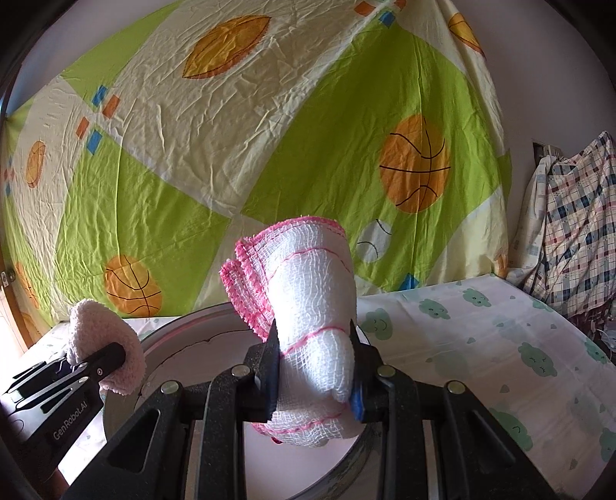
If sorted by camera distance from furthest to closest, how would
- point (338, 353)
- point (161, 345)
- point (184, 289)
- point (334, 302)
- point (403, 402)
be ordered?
point (184, 289)
point (161, 345)
point (334, 302)
point (338, 353)
point (403, 402)

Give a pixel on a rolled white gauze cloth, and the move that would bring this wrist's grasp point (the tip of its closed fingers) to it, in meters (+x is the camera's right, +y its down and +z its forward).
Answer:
(312, 319), offset (-0.001, -0.013, -0.030)

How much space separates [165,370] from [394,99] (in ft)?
1.677

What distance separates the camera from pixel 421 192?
13.50 inches

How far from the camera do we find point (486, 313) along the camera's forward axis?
0.284m

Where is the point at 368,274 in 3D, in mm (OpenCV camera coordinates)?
(97, 16, 392)

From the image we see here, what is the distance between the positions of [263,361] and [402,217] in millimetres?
339

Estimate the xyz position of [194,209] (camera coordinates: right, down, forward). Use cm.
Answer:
(-17.6, -8.4, 32.0)

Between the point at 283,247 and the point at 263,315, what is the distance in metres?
0.043

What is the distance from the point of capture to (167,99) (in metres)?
0.250

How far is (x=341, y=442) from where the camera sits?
0.147 m

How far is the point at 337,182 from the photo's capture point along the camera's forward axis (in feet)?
1.133

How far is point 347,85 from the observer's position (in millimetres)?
275

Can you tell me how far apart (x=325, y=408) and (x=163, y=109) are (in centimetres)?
41.7

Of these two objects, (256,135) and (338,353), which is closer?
(338,353)

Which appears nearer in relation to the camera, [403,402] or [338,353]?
[403,402]

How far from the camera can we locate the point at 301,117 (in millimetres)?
287

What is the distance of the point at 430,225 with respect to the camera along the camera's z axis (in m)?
0.363
